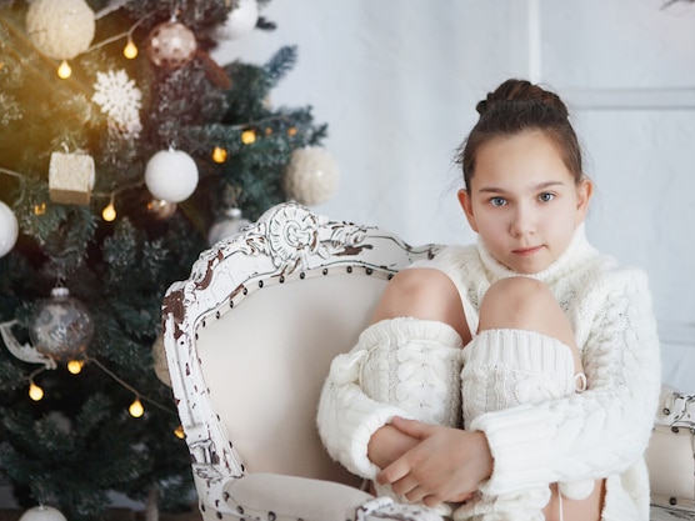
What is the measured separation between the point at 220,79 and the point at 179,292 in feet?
2.81

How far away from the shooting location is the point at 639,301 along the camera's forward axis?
160 cm

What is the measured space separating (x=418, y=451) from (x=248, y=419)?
339 millimetres

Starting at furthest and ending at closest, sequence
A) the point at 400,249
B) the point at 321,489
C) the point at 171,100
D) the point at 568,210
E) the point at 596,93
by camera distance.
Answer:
the point at 596,93 > the point at 171,100 > the point at 400,249 > the point at 568,210 > the point at 321,489

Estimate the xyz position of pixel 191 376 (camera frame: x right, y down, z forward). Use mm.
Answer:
(-229, 171, 1572)

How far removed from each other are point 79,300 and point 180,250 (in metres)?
0.26

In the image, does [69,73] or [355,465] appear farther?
[69,73]

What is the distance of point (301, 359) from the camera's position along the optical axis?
1713 mm

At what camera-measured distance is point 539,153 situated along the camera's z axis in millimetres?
1606

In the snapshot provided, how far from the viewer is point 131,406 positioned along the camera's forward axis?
2403mm

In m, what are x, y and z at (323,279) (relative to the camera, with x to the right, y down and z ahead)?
(-0.04, 0.03, 1.81)

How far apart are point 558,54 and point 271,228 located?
158cm

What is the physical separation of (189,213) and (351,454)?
1.12 metres

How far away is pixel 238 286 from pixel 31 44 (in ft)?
2.82

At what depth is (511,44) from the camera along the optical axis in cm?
315

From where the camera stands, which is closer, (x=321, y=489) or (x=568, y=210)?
(x=321, y=489)

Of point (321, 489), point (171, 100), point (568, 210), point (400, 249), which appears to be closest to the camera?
point (321, 489)

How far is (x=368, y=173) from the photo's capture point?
3233 mm

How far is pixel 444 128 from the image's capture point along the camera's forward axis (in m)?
3.22

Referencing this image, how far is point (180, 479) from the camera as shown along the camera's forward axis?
2589 mm

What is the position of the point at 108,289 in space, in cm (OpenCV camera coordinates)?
(-54, 7, 242)

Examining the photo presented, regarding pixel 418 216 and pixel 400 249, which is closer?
pixel 400 249

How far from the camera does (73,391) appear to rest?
2.64m
